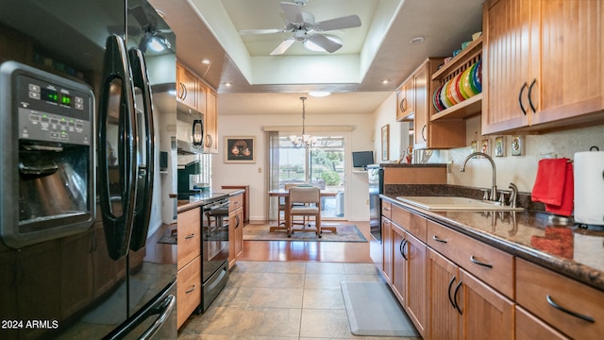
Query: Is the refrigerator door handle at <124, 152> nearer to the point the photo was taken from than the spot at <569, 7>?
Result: Yes
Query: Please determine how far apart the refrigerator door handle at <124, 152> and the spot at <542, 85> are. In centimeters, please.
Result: Around 156.9 cm
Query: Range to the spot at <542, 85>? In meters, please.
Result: Around 1.307 m
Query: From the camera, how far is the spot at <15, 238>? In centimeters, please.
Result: Around 83.3 cm
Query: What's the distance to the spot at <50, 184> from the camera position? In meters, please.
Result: Around 0.882 m
